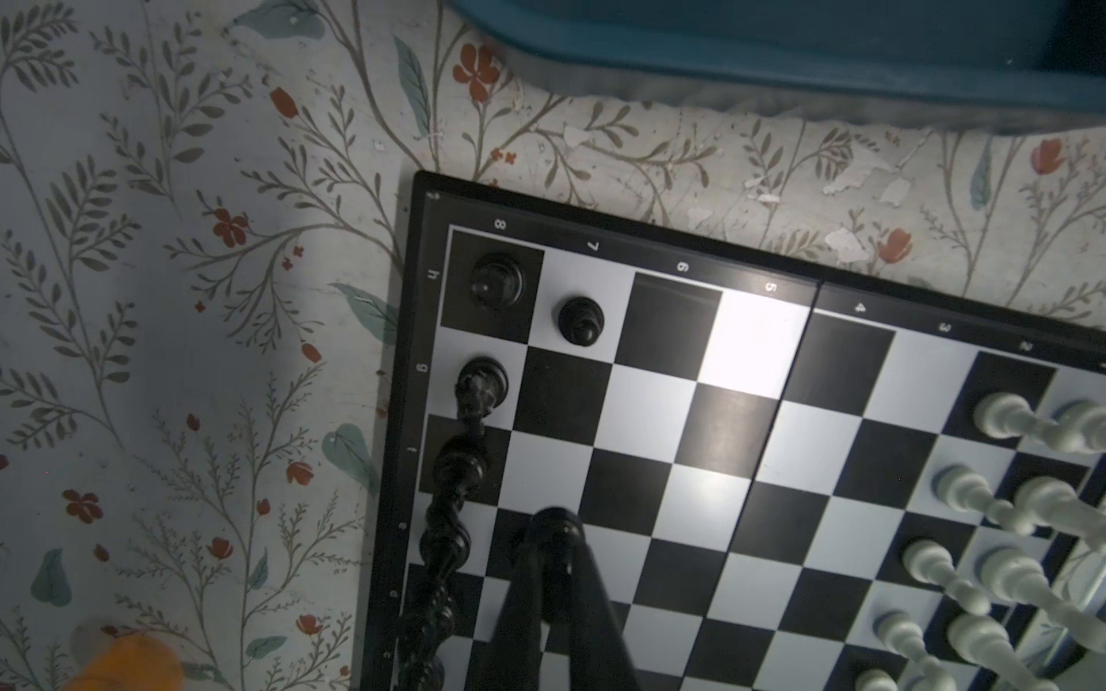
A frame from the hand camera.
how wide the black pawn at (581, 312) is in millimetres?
~15 millimeters
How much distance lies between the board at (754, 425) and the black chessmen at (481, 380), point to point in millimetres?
~103 millimeters
